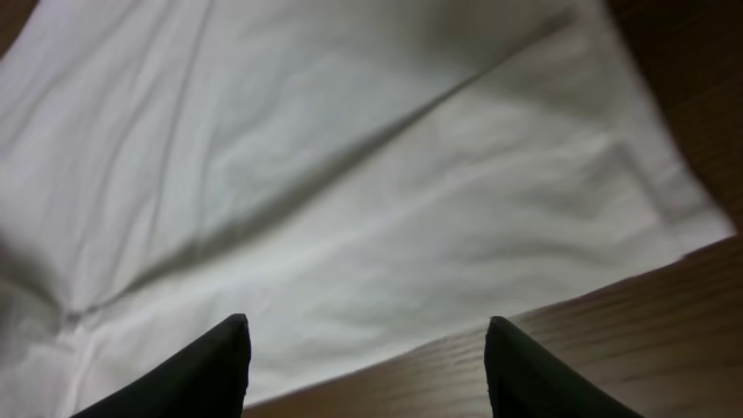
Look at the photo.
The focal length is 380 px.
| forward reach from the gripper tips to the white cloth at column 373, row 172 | 12.7 cm |
